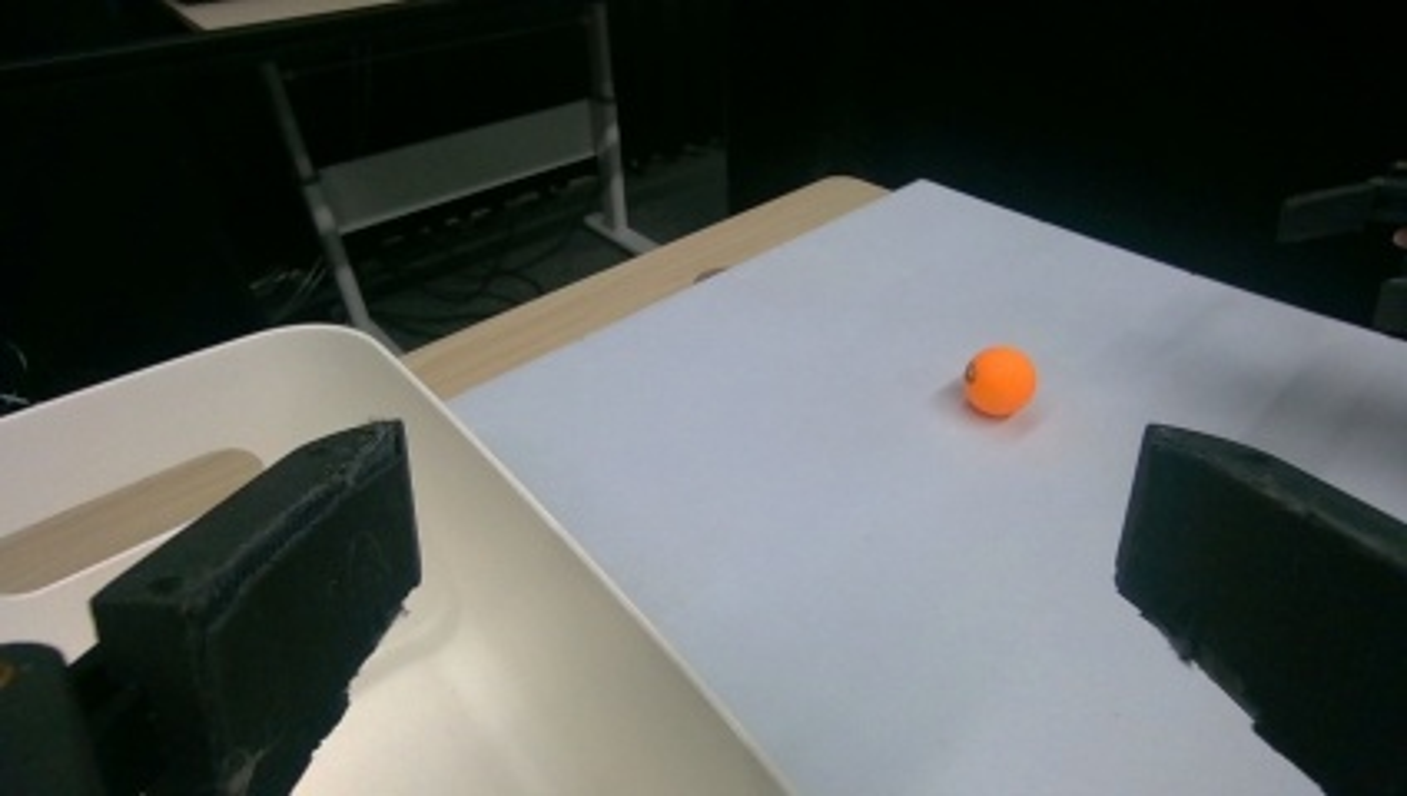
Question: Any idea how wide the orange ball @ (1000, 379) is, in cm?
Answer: The orange ball @ (1000, 379): about 4.2 centimeters.

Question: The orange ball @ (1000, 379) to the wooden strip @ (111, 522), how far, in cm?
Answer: Roughly 51.5 centimeters in a straight line.

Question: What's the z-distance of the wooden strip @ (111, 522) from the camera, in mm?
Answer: Roughly 408 millimeters.

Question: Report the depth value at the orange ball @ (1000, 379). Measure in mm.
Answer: About 412 millimeters from the camera.

